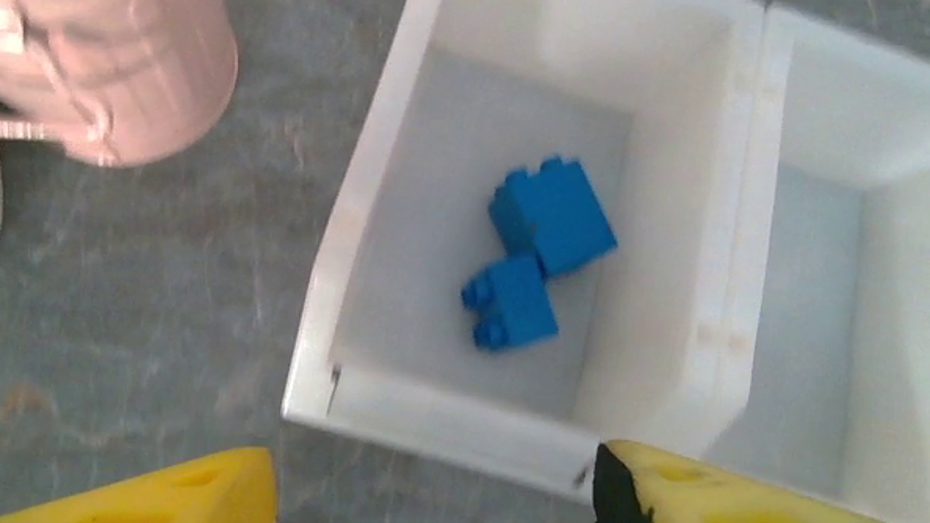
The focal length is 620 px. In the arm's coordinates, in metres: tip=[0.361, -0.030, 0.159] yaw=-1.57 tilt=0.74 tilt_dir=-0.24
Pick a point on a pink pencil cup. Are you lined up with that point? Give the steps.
Pink pencil cup: at (107, 46)
Where the gripper would land, going straight down: (360, 441)
Offset right in the picture ≈ -0.080 m
Offset up in the picture ≈ 0.113 m
Picture right, in the arm's axes = (cos(yaw), sin(yaw)) = (cos(-1.57), sin(-1.57)) = (0.001, -1.000)
Picture up, in the arm's axes = (-sin(yaw), cos(yaw)) = (1.000, 0.001)
Move = offset right · picture right + offset up · picture up = -0.080 · (0.001, -1.000) + 0.113 · (1.000, 0.001) = (0.113, 0.080) m
Target = tip + move = (0.361, -0.030) + (0.113, 0.080) = (0.474, 0.050) m
Distance to move = √(0.113² + 0.080²) = 0.138 m
Lined up (within 0.02 m)? 0.138 ≥ 0.02, so no
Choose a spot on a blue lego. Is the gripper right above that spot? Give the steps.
Blue lego: at (508, 293)
Where the gripper would land, going straight down: (360, 441)
Offset right in the picture ≈ 0.052 m
Offset up in the picture ≈ 0.051 m
Picture right, in the arm's axes = (cos(yaw), sin(yaw)) = (cos(-1.57), sin(-1.57)) = (0.001, -1.000)
Picture up, in the arm's axes = (-sin(yaw), cos(yaw)) = (1.000, 0.001)
Move = offset right · picture right + offset up · picture up = 0.052 · (0.001, -1.000) + 0.051 · (1.000, 0.001) = (0.051, -0.052) m
Target = tip + move = (0.361, -0.030) + (0.051, -0.052) = (0.412, -0.082) m
Distance to move = √(0.051² + (-0.052)²) = 0.073 m
Lined up (within 0.02 m)? 0.073 ≥ 0.02, so no
